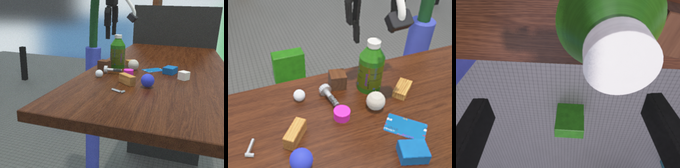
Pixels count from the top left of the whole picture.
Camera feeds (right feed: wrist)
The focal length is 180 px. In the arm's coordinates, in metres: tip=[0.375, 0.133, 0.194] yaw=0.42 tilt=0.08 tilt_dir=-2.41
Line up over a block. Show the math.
Block: pixel (675, 32)
Spot straight below the gripper: (574, 21)
Offset right in the picture ≈ 0.089 m
Offset up in the picture ≈ 0.007 m (measured parallel to the ground, though from here the point appears below the landing spot)
Picture right, in the arm's axes = (cos(yaw), sin(yaw)) = (cos(0.42), sin(0.42)) = (0.913, 0.408)
Picture up, in the arm's axes = (-sin(yaw), cos(yaw)) = (-0.408, 0.913)
Move = offset right · picture right + offset up · picture up = 0.089 · (0.913, 0.408) + 0.007 · (-0.408, 0.913) = (0.078, 0.043) m
New position = tip + move = (0.375, 0.133) + (0.078, 0.043) = (0.453, 0.176) m
Length of the move = √(0.078² + 0.043²) = 0.089 m
Lined up to begin with (within 0.02 m)? 0.089 ≥ 0.02, so no
